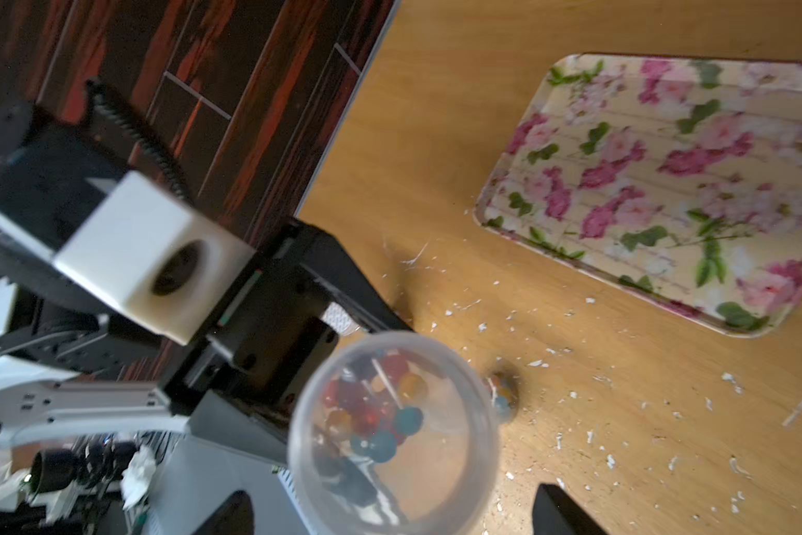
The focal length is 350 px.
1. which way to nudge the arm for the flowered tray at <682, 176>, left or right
Right
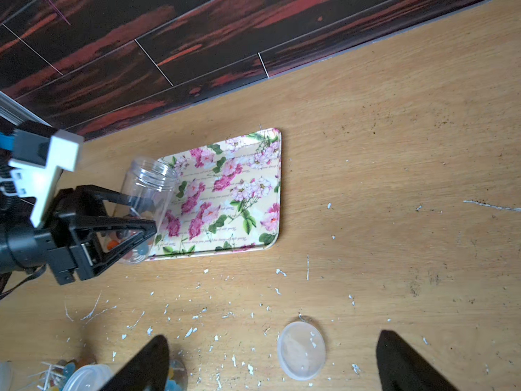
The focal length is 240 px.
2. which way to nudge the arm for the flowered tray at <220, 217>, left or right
Left
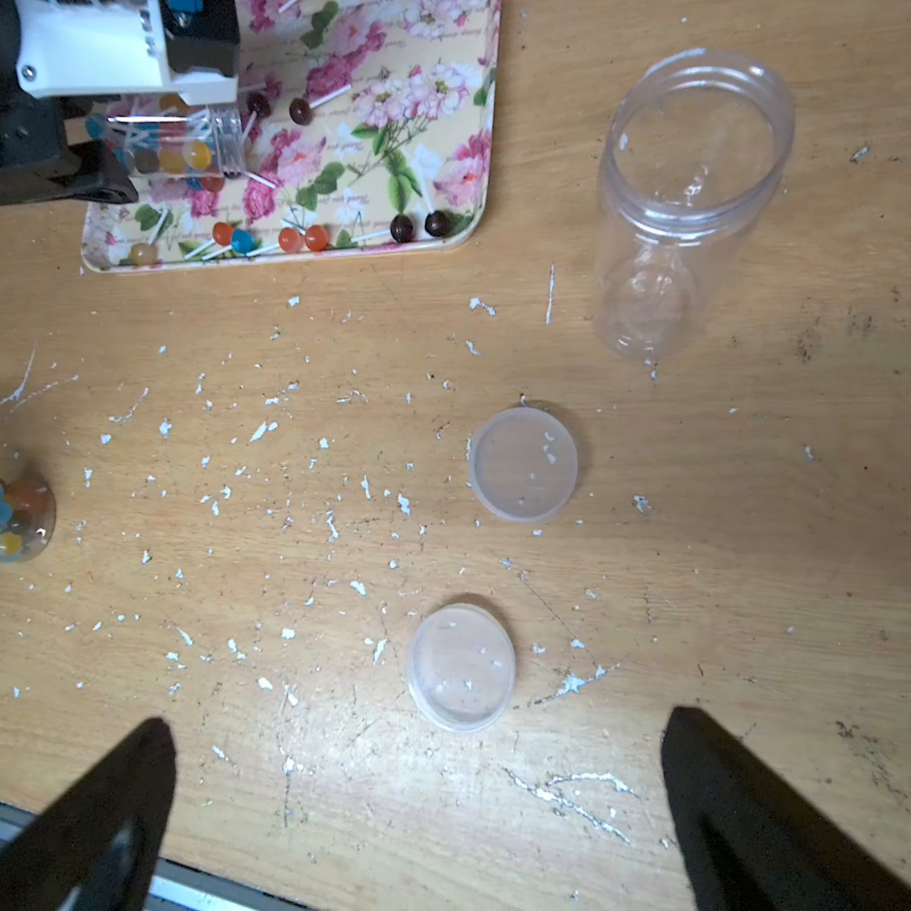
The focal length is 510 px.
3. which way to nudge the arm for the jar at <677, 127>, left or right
Right
